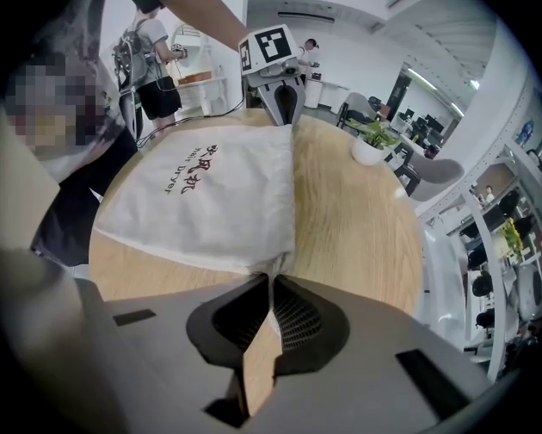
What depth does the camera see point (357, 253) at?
123 millimeters
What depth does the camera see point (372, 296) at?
99 millimeters
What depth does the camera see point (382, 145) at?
157 millimeters
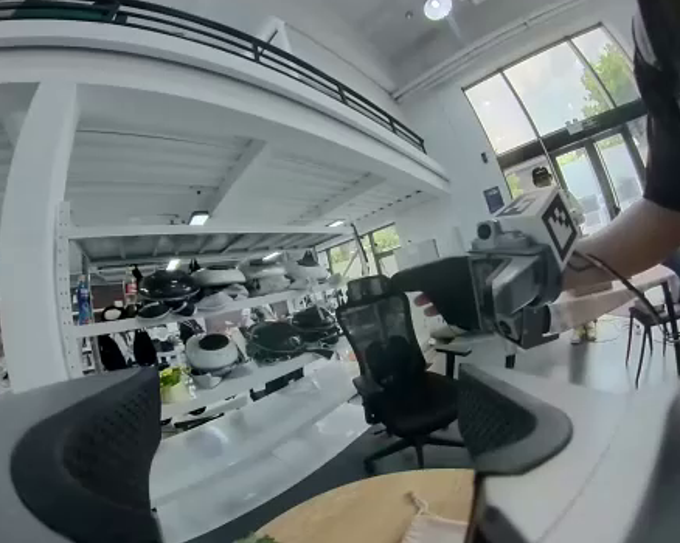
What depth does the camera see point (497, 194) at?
3708 millimeters
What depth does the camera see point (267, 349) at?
1419 millimeters
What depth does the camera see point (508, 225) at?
231 millimeters
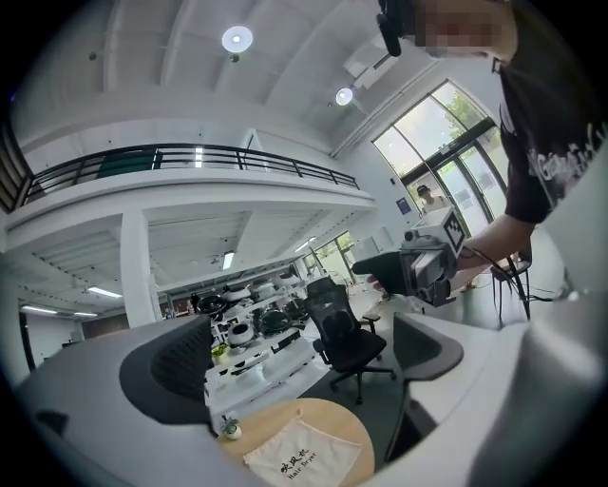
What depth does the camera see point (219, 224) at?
2272 millimeters
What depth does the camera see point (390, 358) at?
1229 millimeters
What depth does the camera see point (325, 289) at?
1610 millimeters
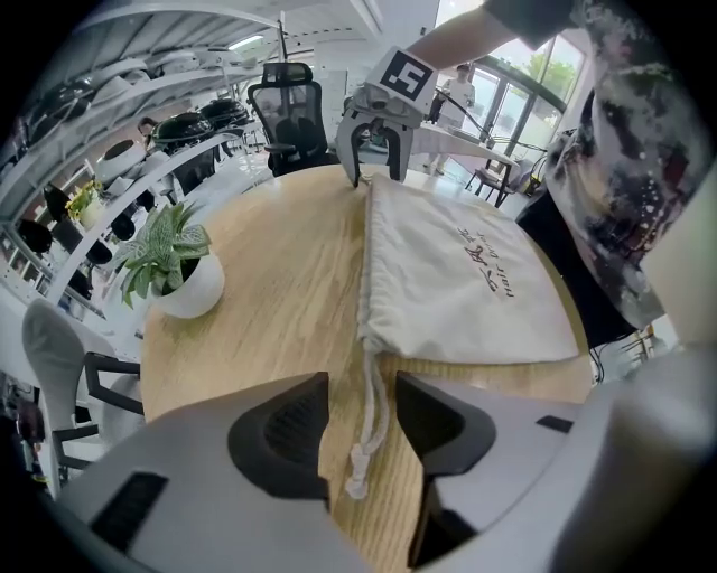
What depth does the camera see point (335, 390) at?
102 millimeters
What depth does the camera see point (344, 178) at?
265 millimeters
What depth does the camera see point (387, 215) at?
189 millimeters
